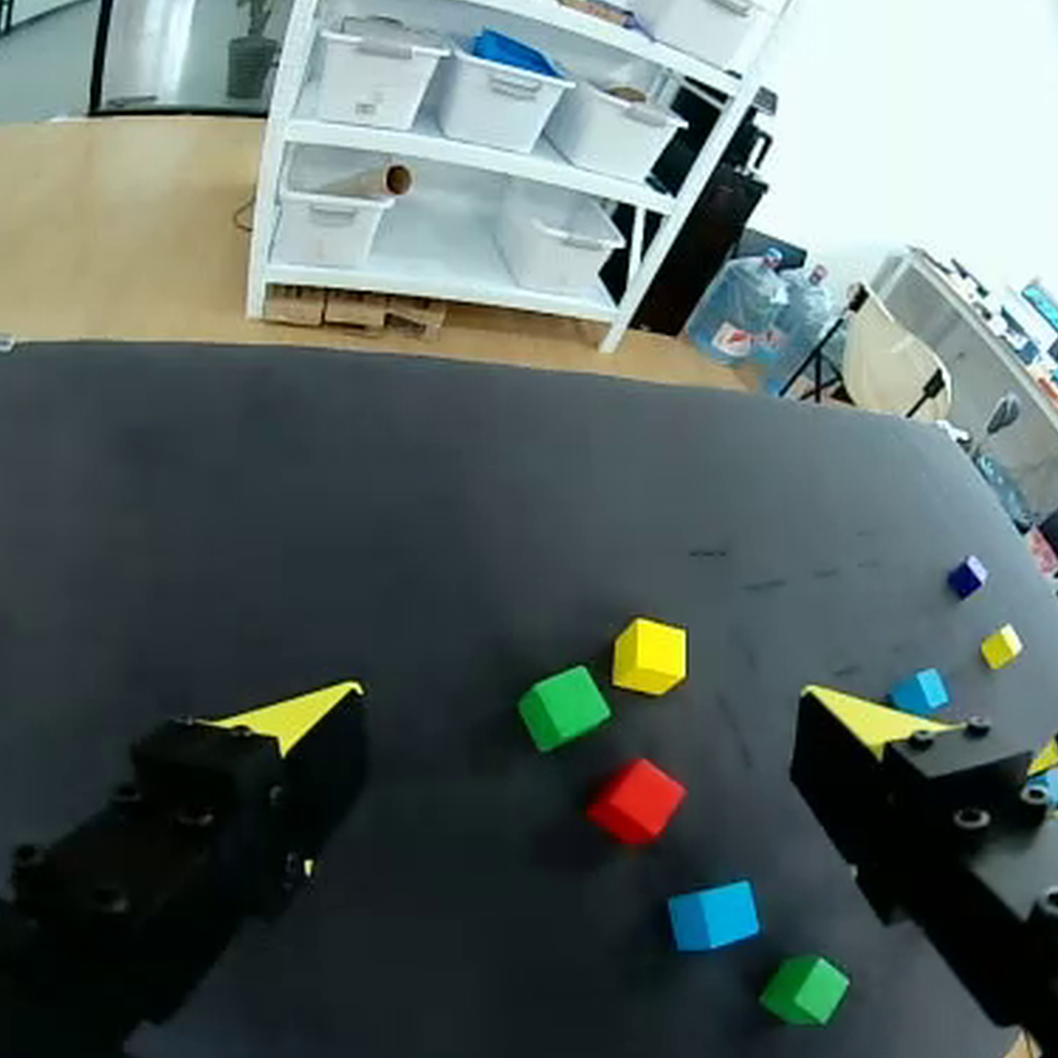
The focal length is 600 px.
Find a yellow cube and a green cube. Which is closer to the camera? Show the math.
Yellow cube: at (650, 650), depth ≈ 30.7 cm
Green cube: at (562, 706), depth ≈ 26.5 cm
Depths: 26.5 < 30.7
Closer to the camera: green cube
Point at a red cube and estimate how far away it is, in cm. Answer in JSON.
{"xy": [639, 802], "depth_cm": 24.6}
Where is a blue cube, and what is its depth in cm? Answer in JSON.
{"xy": [712, 918], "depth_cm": 21.5}
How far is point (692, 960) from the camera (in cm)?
21.9
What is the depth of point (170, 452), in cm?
28.9
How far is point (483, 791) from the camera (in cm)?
24.9
